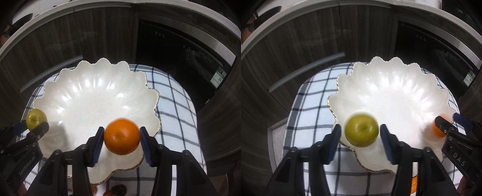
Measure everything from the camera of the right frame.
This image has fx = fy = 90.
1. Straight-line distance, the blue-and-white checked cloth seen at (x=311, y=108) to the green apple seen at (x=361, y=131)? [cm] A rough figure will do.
18 centimeters
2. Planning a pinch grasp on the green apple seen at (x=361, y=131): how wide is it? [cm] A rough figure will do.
4 centimeters
